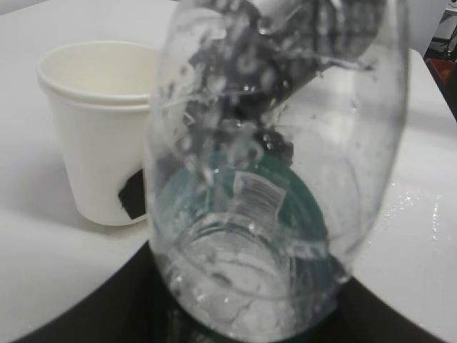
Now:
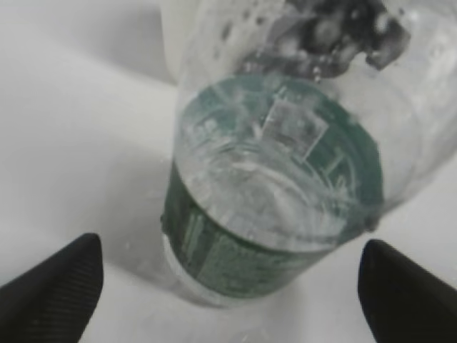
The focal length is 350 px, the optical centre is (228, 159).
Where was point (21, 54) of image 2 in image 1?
out of view
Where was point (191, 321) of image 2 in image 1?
out of view
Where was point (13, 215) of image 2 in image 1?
out of view
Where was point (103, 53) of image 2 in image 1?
[13, 220]
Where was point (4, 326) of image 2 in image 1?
on the gripper
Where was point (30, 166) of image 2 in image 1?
out of view
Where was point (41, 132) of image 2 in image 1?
out of view
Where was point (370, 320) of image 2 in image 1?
on the gripper
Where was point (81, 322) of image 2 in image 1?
on the gripper
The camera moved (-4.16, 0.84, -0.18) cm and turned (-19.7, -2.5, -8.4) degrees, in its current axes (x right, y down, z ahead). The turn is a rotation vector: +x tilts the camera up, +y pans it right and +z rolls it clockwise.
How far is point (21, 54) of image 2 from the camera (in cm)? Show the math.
Match in image 1: out of view, so can't triangulate
Depth ≈ 20.2 cm
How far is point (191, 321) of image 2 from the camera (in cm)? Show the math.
Match in image 1: out of view, so can't triangulate
Depth ≈ 14.0 cm
